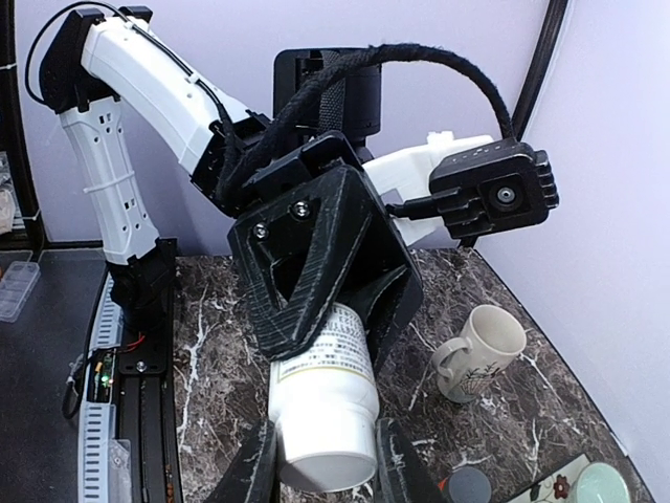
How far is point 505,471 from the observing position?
40.5 cm

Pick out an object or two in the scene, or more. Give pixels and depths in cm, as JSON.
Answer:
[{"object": "mug", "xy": [479, 351], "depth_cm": 42.3}, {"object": "printed paper label", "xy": [340, 351], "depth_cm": 10.4}]

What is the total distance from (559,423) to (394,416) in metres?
0.311

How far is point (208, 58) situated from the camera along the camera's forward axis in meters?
0.486

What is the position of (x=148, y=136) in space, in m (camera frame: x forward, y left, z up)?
(0.536, 0.299, 0.195)

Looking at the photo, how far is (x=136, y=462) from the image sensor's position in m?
0.333

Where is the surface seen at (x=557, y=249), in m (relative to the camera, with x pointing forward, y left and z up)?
(0.656, -0.495, 0.005)

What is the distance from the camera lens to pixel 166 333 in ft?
1.619

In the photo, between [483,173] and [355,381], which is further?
[483,173]

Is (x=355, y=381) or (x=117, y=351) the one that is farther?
(x=117, y=351)

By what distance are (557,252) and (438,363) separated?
0.438m

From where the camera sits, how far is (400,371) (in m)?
0.528

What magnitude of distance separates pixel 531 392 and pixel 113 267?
680 millimetres

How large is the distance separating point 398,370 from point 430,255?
35.3 cm

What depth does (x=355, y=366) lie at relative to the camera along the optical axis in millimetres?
101

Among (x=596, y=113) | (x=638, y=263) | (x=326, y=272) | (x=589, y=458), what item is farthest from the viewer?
(x=596, y=113)

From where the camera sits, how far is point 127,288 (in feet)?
1.312

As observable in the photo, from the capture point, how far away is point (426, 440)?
0.437m
